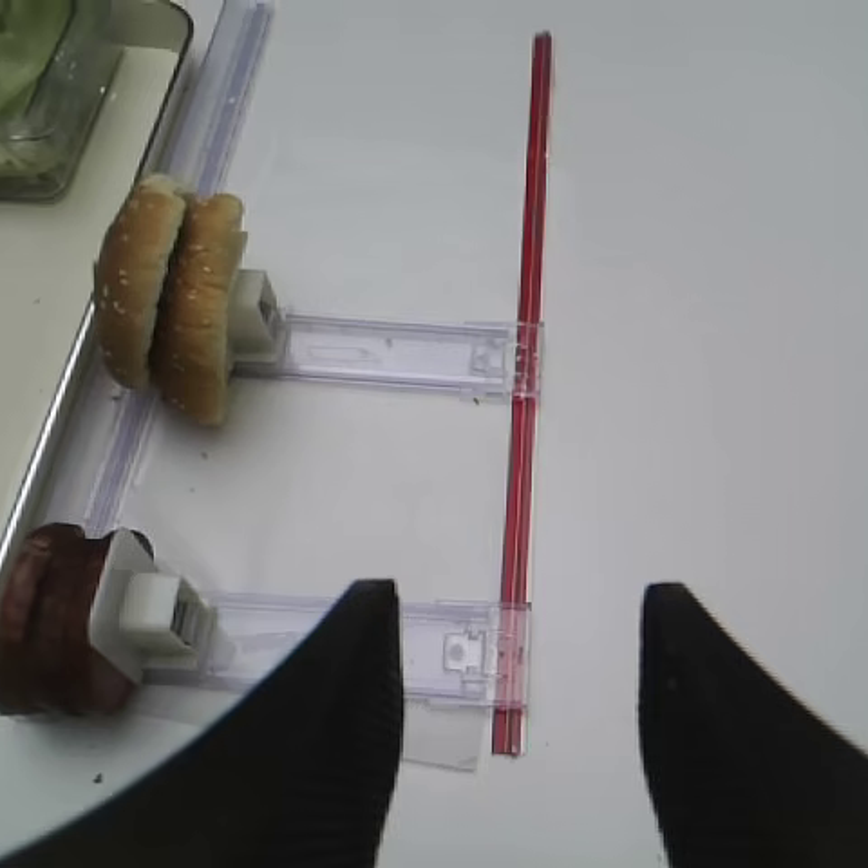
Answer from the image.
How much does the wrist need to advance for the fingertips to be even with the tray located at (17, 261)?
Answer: 30.9 centimetres
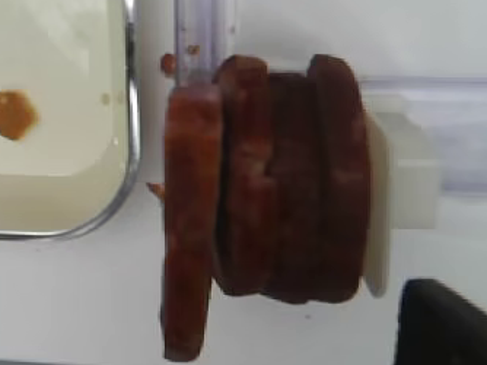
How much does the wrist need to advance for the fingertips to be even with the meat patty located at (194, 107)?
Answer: 4.3 centimetres
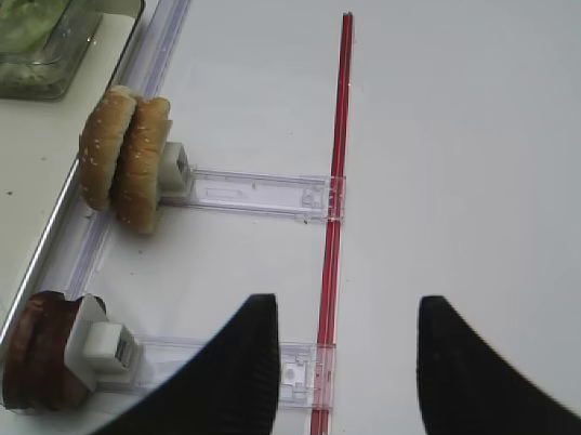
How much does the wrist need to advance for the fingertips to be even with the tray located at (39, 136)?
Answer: 30.0 centimetres
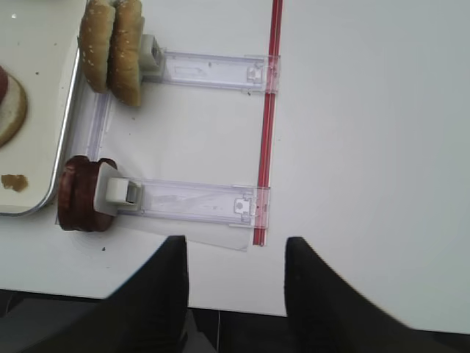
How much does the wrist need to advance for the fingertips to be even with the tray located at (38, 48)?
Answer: 28.4 centimetres
